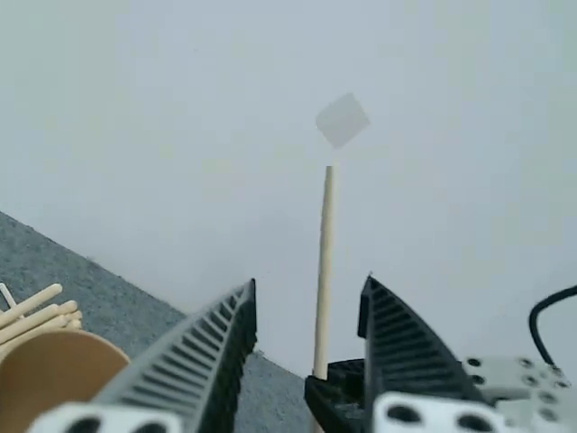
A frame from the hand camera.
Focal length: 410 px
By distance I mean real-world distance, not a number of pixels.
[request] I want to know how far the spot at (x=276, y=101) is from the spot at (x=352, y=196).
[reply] 5.4 inches
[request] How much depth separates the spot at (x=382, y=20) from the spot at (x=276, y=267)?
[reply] 3.9 inches
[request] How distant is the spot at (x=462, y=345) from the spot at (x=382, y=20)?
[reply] 16.2 inches
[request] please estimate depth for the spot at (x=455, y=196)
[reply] 18.5 inches
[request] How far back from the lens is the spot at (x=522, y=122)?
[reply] 17.3 inches
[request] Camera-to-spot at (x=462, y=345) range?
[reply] 21.3 inches
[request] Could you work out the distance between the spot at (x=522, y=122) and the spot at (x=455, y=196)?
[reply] 4.0 inches
